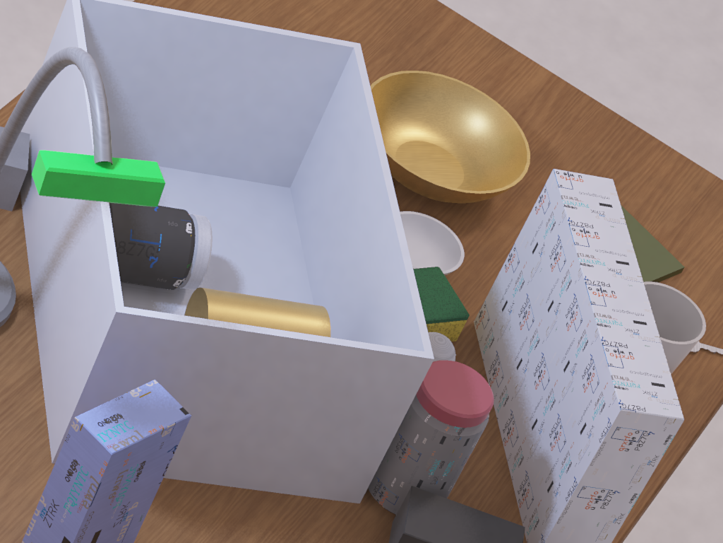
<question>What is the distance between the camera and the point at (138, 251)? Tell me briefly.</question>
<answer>It's 2.73 metres away.</answer>
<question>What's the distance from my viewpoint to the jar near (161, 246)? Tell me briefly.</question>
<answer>2.74 metres or so.</answer>
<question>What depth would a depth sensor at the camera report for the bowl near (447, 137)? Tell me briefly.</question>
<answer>3.07 metres from the camera.</answer>
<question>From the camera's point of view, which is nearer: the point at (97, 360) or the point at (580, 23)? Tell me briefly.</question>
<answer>It looks like the point at (97, 360) is nearer.</answer>
